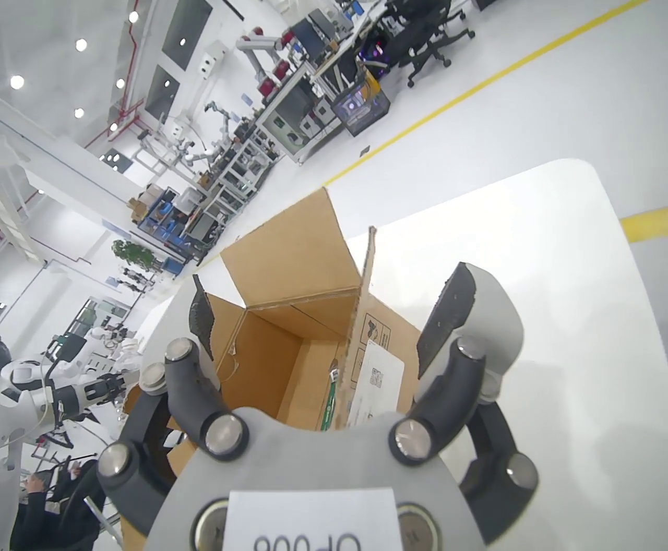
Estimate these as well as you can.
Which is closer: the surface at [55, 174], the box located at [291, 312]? That would be the box located at [291, 312].
